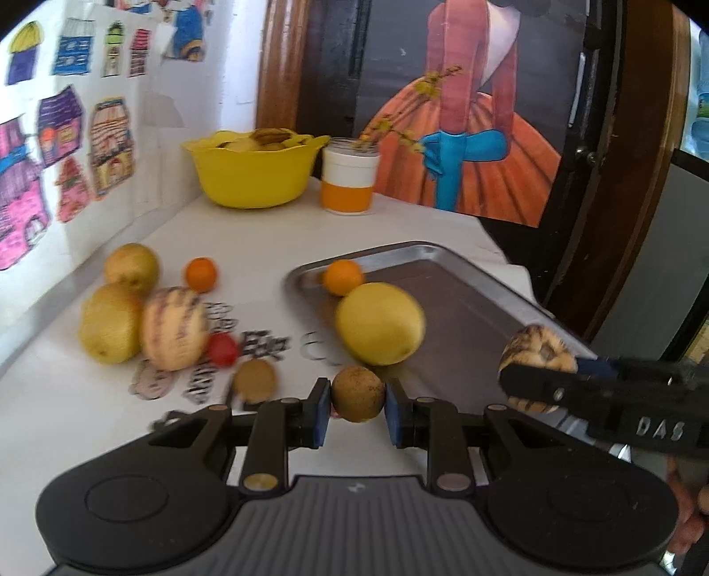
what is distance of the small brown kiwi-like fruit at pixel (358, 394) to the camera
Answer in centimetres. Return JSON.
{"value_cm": 13.7}
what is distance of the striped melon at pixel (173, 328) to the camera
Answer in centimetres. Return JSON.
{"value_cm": 17.7}
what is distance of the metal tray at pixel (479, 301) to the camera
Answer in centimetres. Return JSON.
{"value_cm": 31.3}
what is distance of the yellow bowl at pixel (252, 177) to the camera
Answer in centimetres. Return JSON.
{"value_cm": 38.8}
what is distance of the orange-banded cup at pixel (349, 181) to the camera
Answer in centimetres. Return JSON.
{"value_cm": 43.8}
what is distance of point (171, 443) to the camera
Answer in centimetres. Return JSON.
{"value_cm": 7.5}
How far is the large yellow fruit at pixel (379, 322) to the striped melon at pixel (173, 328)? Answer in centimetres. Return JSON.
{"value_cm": 13.0}
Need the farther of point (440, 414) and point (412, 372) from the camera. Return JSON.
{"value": "point (412, 372)"}
